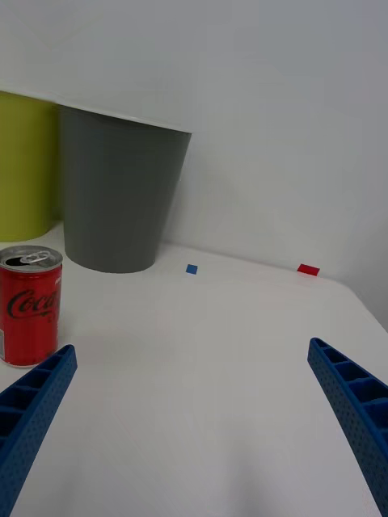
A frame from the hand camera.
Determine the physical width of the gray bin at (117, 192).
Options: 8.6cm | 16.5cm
16.5cm
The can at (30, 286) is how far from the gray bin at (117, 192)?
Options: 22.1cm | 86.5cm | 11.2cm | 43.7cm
22.1cm
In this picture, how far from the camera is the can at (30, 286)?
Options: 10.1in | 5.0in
10.1in
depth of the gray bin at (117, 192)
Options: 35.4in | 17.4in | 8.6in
17.4in
